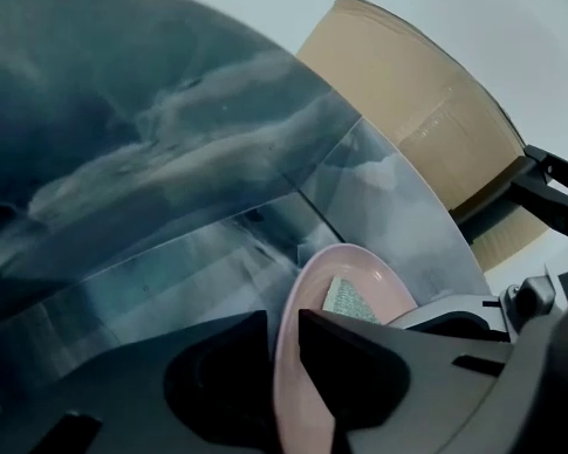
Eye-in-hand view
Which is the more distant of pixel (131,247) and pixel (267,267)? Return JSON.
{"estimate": "pixel (267,267)"}
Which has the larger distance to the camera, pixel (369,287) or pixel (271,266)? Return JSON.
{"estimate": "pixel (369,287)"}
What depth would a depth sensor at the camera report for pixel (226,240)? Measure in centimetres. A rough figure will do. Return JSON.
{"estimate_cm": 14}
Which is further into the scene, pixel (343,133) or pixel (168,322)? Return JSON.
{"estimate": "pixel (343,133)"}
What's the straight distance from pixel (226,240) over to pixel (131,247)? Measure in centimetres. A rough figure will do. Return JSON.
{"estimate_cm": 7}
